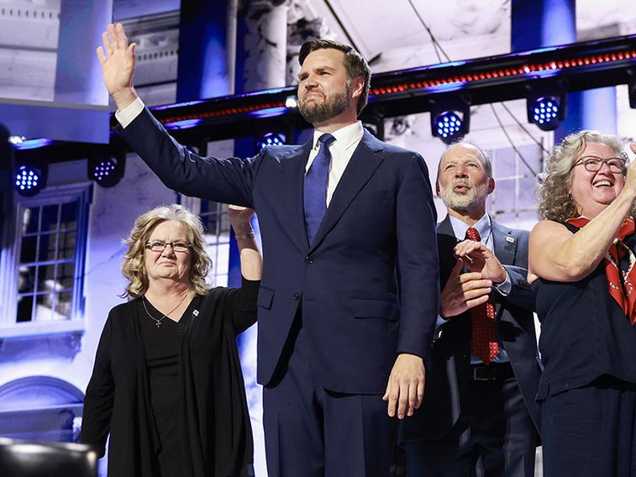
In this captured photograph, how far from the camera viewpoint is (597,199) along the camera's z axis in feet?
8.26

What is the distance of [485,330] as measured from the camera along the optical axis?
2.98m

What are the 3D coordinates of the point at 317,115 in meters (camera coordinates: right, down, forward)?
(0.00, -0.31, 2.48)

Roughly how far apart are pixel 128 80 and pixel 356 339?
2.81 feet

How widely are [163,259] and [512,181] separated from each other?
2758mm

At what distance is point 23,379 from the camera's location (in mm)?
6535

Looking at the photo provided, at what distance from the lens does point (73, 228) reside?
21.8 feet

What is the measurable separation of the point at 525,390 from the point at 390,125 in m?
3.22

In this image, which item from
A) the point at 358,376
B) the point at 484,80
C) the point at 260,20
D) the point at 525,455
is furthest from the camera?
the point at 260,20

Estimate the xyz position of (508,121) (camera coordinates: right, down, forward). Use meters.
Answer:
(1.12, -0.69, 5.68)

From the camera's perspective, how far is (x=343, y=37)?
600 centimetres

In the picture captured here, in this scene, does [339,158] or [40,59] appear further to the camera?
[40,59]

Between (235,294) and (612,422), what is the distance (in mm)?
1468

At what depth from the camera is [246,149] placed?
20.3ft

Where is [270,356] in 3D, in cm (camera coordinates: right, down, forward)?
(-11, 28, 230)

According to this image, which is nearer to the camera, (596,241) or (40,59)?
(596,241)

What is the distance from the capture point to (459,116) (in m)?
5.56

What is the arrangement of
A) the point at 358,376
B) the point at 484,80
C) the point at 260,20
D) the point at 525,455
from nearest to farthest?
the point at 358,376
the point at 525,455
the point at 484,80
the point at 260,20

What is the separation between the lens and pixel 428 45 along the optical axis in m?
5.90

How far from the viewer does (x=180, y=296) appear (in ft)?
11.1

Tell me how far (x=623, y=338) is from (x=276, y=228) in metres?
0.87

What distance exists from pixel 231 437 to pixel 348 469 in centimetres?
97

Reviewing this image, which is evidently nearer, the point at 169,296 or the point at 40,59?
the point at 169,296
